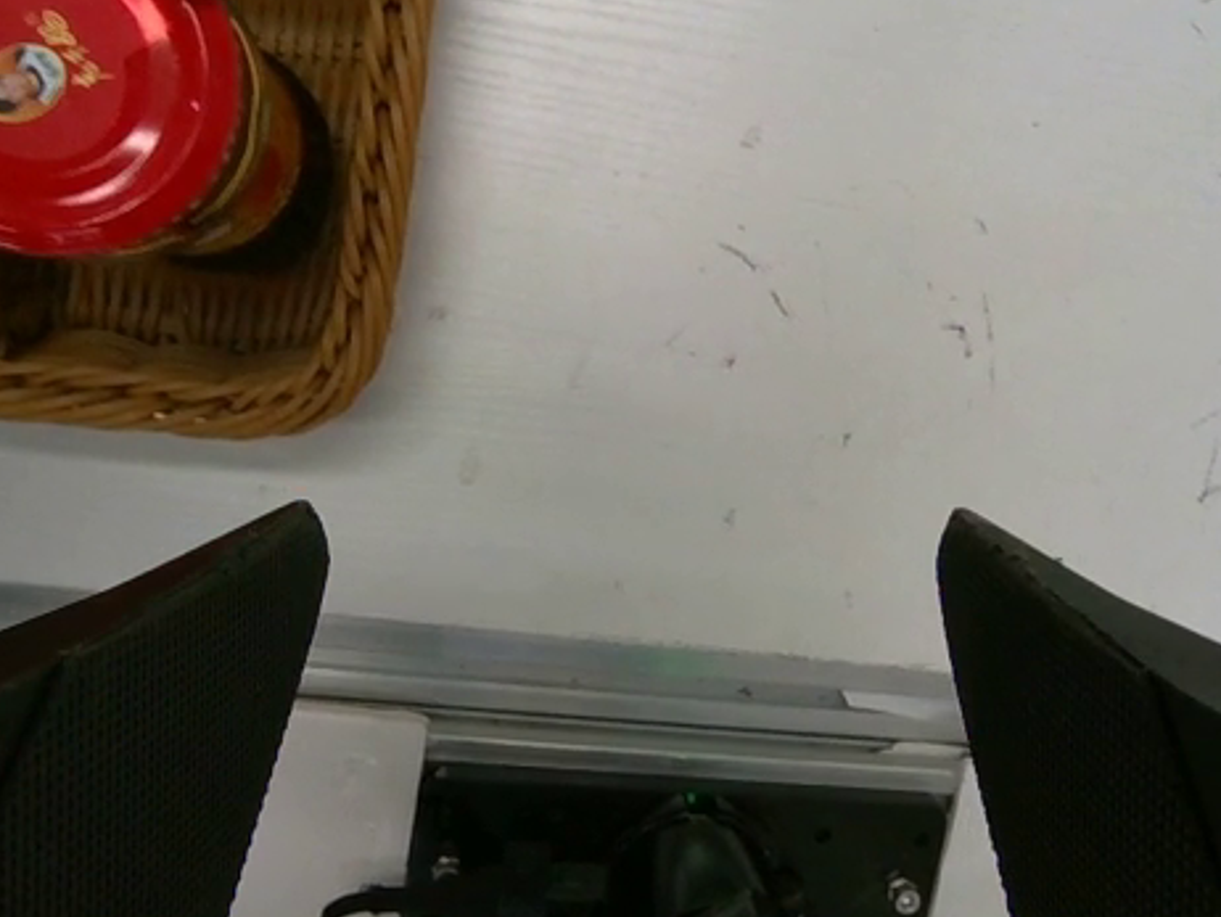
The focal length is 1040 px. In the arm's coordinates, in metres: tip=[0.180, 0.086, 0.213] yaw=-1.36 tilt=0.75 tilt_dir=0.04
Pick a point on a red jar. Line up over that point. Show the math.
Red jar: pixel (51, 77)
Where the gripper would land: (561, 372)
Gap right in the image ~ -0.096 m
Gap up in the image ~ 0.070 m
Image right, in the arm's axes = (cos(yaw), sin(yaw)) = (cos(-1.36), sin(-1.36)) = (0.209, -0.978)
Image up, in the arm's axes = (-sin(yaw), cos(yaw)) = (0.978, 0.209)
Move = gap right * image right + gap up * image up = -0.096 * (0.209, -0.978) + 0.070 * (0.978, 0.209) = (0.048, 0.109) m
Target = tip + move = (0.180, 0.086) + (0.048, 0.109) = (0.228, 0.195) m
Length of the move = sqrt(0.048**2 + 0.109**2) = 0.119 m
Lined up before the move (within 0.02 m)? 0.119 >= 0.02, so no
